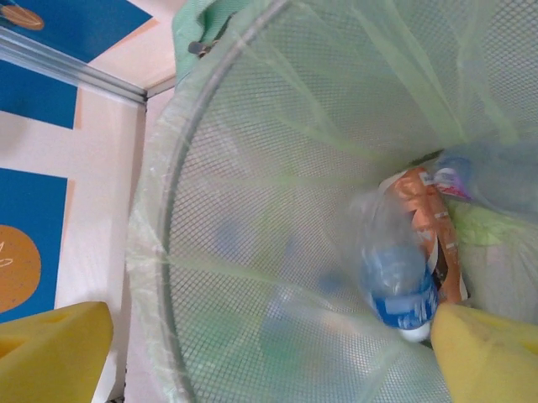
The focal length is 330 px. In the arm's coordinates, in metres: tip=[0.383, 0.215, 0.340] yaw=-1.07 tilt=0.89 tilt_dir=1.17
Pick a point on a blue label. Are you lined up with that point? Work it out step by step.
Blue label: at (395, 286)
Spot straight below the gripper: (447, 280)
Offset right in the image ~ -0.042 m
Offset up in the image ~ -0.006 m
Image right, in the arm's axes = (cos(yaw), sin(yaw)) = (cos(-1.07), sin(-1.07)) = (0.480, -0.877)
Image up, in the arm's axes = (-sin(yaw), cos(yaw)) = (0.877, 0.480)
Move = offset right * image right + offset up * image up = -0.042 * (0.480, -0.877) + (-0.006) * (0.877, 0.480) = (-0.025, 0.034) m
Target = tip + move = (0.383, 0.215) + (-0.025, 0.034) = (0.358, 0.249) m
Distance to move = sqrt((-0.025)**2 + 0.034**2) = 0.042 m
Lined up (within 0.02 m)? 0.042 >= 0.02, so no
